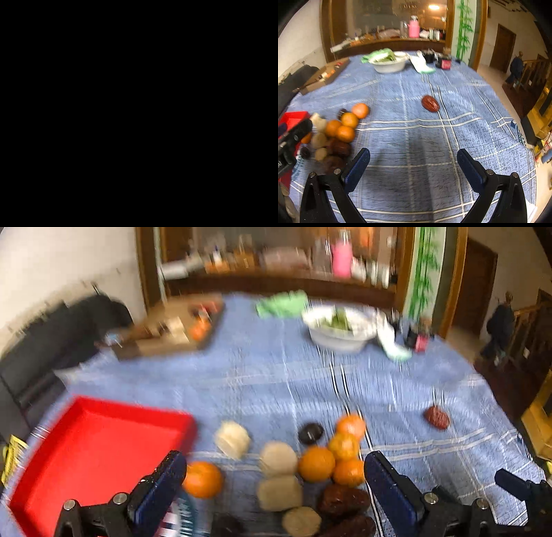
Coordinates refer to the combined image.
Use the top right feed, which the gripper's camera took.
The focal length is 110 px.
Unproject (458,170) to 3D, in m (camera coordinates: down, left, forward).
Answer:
(0.077, -0.067, 0.133)

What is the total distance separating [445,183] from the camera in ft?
0.40

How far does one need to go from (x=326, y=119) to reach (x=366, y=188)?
0.661 feet

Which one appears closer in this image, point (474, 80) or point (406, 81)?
point (406, 81)

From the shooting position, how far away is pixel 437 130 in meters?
0.18

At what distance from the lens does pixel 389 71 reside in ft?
1.08

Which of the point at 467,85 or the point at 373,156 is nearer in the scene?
the point at 373,156

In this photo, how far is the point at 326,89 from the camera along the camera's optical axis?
0.29 meters

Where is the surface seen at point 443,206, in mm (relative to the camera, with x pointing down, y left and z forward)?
(115, -39, 98)

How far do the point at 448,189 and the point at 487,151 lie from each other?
0.316 feet

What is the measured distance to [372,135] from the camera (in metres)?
0.17

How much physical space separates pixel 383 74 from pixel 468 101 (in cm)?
27.2

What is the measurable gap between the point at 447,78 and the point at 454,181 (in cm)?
31.1

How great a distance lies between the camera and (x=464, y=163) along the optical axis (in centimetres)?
8.6

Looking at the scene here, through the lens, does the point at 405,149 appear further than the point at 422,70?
No

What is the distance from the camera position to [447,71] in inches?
14.25

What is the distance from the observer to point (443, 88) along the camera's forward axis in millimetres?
225
